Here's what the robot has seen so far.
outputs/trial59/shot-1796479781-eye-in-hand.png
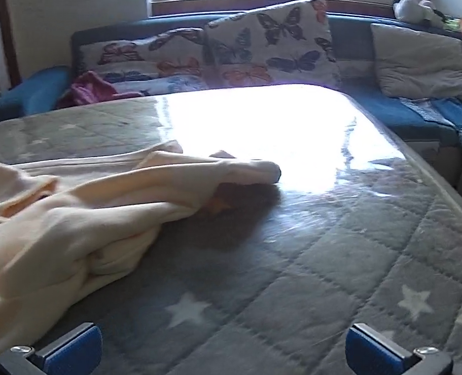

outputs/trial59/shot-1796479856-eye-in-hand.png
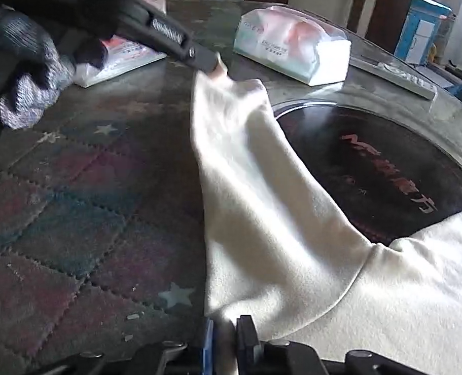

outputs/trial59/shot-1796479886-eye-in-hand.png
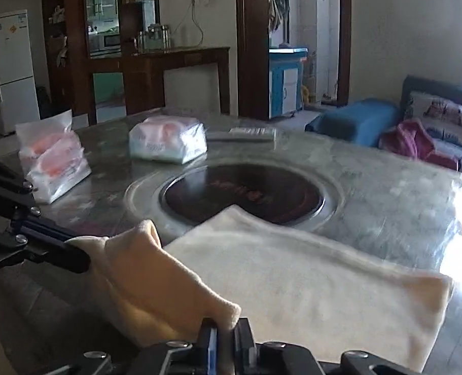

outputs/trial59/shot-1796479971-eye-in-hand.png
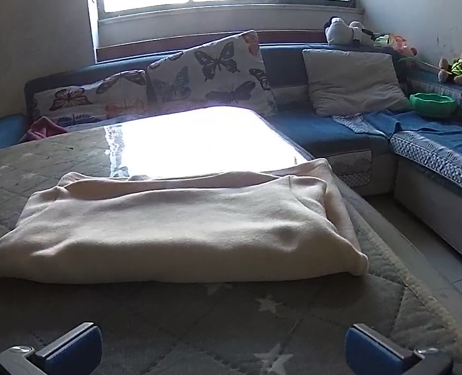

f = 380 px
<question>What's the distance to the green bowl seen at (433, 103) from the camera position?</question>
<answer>About 1746 mm.</answer>
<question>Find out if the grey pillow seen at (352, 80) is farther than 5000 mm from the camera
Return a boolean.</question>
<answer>False</answer>
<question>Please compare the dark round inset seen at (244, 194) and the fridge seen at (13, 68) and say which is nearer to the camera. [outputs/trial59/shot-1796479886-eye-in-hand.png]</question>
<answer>The dark round inset.</answer>
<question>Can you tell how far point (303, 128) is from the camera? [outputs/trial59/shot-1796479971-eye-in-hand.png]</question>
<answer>About 1736 mm.</answer>
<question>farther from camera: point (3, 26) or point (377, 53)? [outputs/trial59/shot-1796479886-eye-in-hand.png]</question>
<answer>Point (3, 26).</answer>
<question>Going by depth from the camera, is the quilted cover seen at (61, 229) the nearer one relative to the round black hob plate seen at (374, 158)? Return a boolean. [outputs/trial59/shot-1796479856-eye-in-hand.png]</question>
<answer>True</answer>
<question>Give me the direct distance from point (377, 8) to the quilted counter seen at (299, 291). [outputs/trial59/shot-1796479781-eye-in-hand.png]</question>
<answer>About 2623 mm.</answer>
